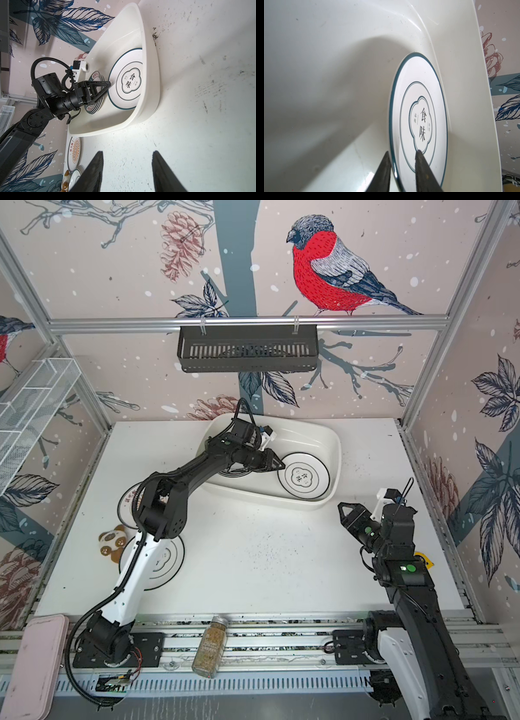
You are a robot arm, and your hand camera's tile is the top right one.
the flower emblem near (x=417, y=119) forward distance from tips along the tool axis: 0.059m
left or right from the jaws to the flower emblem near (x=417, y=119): right
